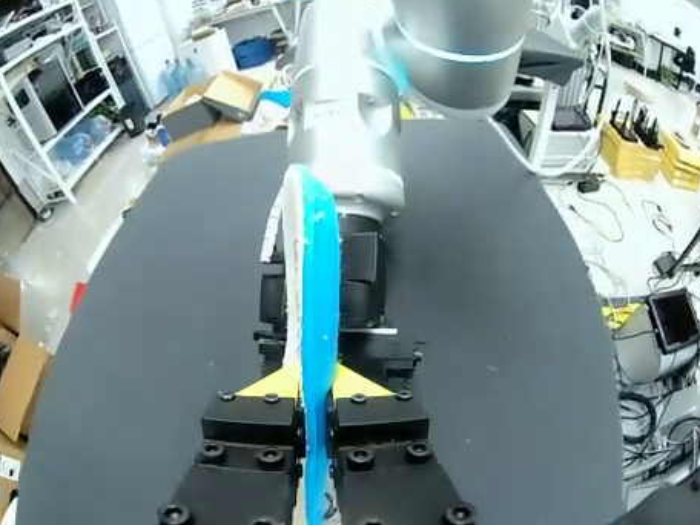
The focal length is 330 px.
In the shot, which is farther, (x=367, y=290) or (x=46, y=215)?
(x=46, y=215)

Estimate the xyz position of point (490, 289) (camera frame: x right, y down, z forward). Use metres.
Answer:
(0.146, 0.029, 0.315)

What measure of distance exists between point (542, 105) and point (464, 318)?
1.31 metres

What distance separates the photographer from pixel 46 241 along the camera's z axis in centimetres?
175.8

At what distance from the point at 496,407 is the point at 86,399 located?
17.36 inches

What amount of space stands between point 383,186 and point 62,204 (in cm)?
323.7

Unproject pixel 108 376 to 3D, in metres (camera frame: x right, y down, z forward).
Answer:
(-0.280, 0.142, 0.288)

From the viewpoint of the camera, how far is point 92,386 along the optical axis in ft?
0.92

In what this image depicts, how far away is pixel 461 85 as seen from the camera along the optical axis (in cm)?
20.1

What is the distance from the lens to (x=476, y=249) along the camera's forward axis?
34.8 centimetres

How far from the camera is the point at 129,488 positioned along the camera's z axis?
0.21 meters

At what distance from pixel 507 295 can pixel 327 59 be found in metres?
0.28

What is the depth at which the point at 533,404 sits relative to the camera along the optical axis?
0.24 metres

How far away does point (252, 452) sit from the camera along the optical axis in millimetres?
69

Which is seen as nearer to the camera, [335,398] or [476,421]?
[335,398]

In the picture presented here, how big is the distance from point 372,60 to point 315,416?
0.820 ft

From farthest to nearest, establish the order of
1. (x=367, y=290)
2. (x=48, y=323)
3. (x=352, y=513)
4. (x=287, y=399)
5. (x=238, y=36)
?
(x=238, y=36) → (x=48, y=323) → (x=367, y=290) → (x=287, y=399) → (x=352, y=513)

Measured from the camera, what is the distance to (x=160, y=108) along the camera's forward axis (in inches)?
117.05

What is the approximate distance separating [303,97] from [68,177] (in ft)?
10.18

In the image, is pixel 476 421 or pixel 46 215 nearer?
pixel 476 421

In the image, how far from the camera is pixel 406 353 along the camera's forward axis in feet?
0.70

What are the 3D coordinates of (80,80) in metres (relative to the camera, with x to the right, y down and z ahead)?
(-2.549, -1.744, 1.928)

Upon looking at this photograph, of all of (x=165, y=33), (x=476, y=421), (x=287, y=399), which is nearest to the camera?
(x=287, y=399)
